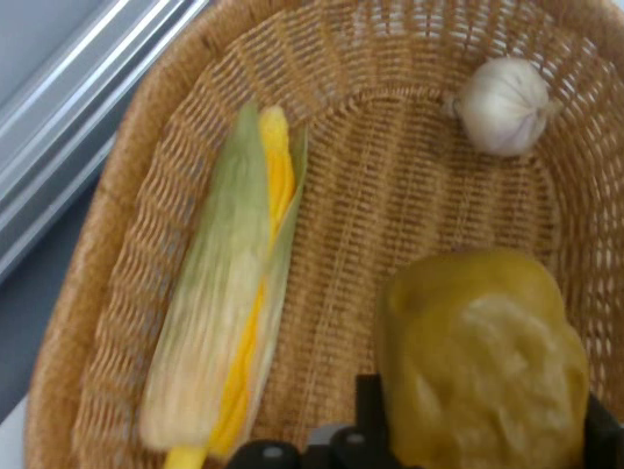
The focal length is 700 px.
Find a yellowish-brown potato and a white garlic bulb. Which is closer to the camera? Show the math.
Yellowish-brown potato: pixel (485, 372), depth ≈ 14.2 cm
White garlic bulb: pixel (506, 105), depth ≈ 34.0 cm
Compare the depths: 14.2 < 34.0
Closer: yellowish-brown potato
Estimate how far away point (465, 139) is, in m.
0.384
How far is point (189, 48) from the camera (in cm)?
34.9
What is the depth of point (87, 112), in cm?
41.3
